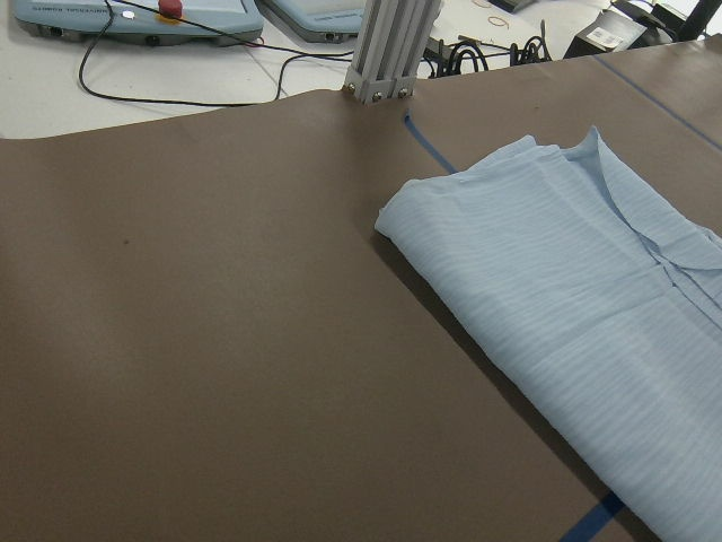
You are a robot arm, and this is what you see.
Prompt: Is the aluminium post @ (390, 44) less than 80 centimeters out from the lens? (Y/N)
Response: Y

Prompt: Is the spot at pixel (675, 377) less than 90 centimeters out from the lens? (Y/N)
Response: Y

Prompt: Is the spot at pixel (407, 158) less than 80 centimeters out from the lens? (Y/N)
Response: Y

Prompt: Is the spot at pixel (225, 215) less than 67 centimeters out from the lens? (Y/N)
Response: Y

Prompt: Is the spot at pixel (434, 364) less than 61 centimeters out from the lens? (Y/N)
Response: Y

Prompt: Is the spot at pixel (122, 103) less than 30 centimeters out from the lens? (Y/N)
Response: N

